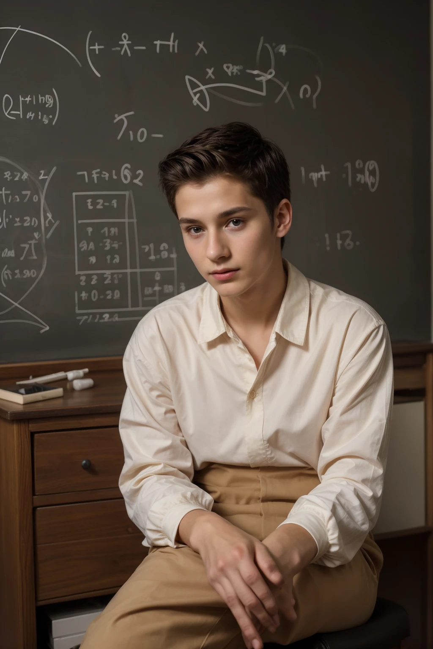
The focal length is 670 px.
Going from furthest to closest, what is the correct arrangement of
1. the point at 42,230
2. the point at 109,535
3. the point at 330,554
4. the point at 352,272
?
the point at 352,272 > the point at 42,230 > the point at 109,535 > the point at 330,554

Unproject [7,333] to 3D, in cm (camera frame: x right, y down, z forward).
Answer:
(-67, 3, 216)

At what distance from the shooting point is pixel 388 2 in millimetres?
2578

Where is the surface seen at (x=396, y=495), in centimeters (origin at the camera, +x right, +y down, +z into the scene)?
(64, 61, 240)

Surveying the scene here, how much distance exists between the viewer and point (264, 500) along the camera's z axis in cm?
148

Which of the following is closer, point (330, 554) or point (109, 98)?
point (330, 554)

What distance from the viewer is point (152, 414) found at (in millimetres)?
1486

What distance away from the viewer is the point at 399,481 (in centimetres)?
240

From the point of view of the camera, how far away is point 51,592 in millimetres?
1784

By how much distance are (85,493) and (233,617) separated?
70 cm

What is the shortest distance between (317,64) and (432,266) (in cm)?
90

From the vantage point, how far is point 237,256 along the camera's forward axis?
1372mm

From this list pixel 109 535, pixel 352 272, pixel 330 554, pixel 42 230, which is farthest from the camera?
pixel 352 272

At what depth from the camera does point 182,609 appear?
1185 millimetres

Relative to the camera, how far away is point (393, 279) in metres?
2.64

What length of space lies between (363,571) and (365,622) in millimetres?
93

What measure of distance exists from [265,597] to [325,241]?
66.0 inches

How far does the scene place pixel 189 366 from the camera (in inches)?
59.5

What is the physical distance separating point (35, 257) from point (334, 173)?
116 centimetres

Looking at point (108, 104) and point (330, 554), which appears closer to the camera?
point (330, 554)

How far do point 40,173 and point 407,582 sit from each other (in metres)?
1.94

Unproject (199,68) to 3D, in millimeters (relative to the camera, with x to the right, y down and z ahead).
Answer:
(-60, -894, 2350)

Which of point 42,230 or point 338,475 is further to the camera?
point 42,230
